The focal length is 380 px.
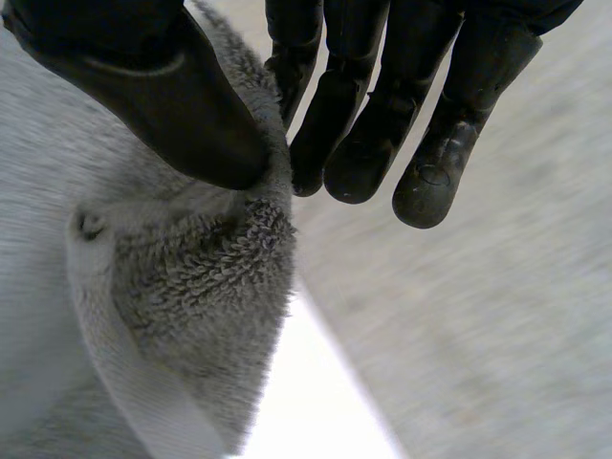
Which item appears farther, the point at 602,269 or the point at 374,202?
the point at 374,202

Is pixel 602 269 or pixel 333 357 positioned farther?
pixel 333 357

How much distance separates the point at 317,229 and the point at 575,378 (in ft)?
1.337

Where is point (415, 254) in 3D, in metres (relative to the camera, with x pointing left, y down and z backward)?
(-0.170, 0.043, -0.568)

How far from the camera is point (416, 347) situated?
1.850 ft

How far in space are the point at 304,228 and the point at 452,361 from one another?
0.309m

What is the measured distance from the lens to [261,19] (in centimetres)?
70.8

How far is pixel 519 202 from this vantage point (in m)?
0.508

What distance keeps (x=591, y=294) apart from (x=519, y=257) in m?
0.090

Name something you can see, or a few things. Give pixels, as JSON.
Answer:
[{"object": "towel", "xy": [192, 277]}]

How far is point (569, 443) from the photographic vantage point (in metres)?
0.475

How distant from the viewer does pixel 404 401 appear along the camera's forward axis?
1.868ft

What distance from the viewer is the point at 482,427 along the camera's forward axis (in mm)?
520

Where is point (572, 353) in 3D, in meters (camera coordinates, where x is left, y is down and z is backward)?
(-0.345, 0.162, -0.476)

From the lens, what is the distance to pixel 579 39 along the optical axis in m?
0.483

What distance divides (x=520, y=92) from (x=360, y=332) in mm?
420

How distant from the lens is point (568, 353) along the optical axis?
0.478 m
